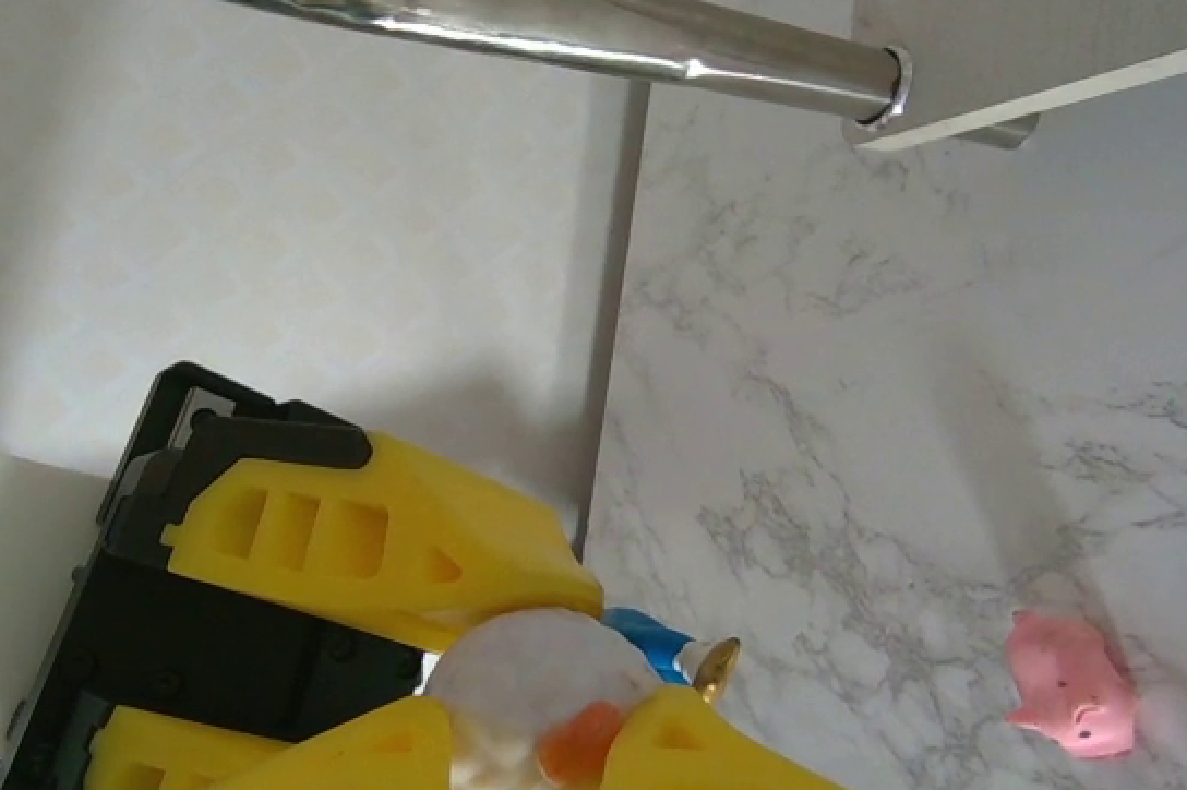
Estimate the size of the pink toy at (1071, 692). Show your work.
True size ≈ 4.3 cm
Opposite edges: (1071, 618), (1071, 753)
Size in the image = 753 - 618 = 135 px
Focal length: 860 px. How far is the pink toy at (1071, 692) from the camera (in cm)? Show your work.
Distance = focal length · true size / size in the image = 860 · 4.3 / 135 = 27.4 cm
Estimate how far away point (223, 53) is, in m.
0.617
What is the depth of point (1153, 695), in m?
0.272
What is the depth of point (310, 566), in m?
0.117
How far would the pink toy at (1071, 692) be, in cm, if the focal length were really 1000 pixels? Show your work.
Distance = focal length · true size / size in the image = 1000 · 4.3 / 135 = 31.9 cm
